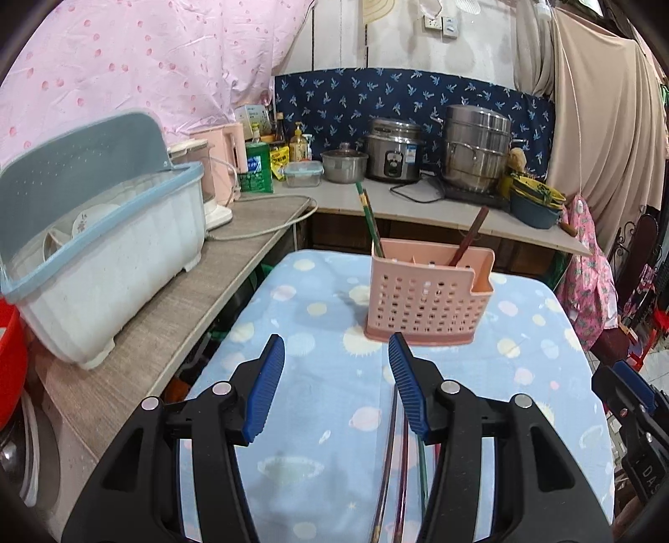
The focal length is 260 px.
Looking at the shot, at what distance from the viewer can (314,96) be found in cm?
106.3

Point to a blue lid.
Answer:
(77, 174)

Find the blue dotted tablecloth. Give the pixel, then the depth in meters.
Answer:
(326, 401), 0.304 meters

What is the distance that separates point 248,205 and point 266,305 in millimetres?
377

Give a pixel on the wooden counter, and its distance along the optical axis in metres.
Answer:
[167,318], 0.331 metres

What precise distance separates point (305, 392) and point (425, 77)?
128.2 cm

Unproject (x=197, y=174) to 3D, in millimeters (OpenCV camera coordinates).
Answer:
(-228, -160, 360)

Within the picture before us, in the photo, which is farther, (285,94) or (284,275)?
(285,94)

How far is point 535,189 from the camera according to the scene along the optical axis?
65.0 centimetres

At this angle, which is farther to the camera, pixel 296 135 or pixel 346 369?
pixel 296 135

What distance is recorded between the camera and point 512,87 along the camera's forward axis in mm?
848

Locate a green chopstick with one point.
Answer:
[368,222]

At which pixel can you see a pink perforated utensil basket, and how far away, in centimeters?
[427,299], 33.1 centimeters

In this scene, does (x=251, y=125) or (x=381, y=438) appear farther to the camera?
(x=251, y=125)

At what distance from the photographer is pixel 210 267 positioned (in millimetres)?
445

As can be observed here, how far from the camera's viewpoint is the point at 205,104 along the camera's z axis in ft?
2.151

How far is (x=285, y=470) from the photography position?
0.733ft

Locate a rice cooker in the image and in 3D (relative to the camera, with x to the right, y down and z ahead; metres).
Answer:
(391, 150), at (0.214, -0.460, 0.894)

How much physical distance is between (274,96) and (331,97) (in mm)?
306

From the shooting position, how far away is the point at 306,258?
59.0 cm

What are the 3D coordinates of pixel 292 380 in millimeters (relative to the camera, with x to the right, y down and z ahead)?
(-59, 151, 329)

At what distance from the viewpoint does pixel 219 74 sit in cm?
67.4

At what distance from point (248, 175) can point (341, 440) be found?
77.8 cm
